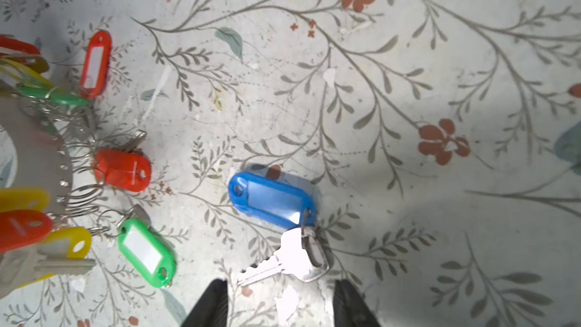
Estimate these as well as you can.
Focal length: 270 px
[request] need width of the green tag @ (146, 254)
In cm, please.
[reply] approximately 2.4 centimetres
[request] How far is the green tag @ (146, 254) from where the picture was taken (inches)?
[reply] approximately 6.5 inches
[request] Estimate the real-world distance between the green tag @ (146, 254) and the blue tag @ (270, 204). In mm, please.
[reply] approximately 89 millimetres
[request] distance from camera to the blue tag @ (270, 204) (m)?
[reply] approximately 0.135 metres
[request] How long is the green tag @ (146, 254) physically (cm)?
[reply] approximately 5.0 centimetres
